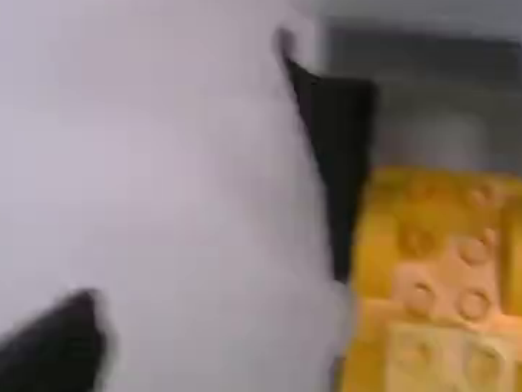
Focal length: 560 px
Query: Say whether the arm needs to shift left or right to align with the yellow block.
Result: Right
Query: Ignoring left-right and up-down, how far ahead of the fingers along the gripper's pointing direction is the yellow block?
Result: About 46 mm
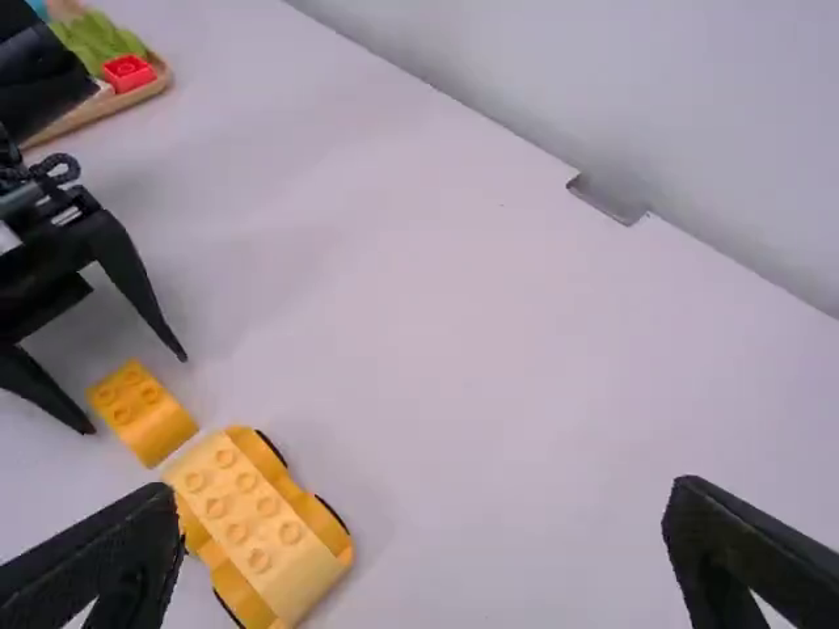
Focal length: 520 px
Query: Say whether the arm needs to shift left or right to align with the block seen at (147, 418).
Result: Left
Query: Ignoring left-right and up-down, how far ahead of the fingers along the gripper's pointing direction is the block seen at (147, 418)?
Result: About 147 mm
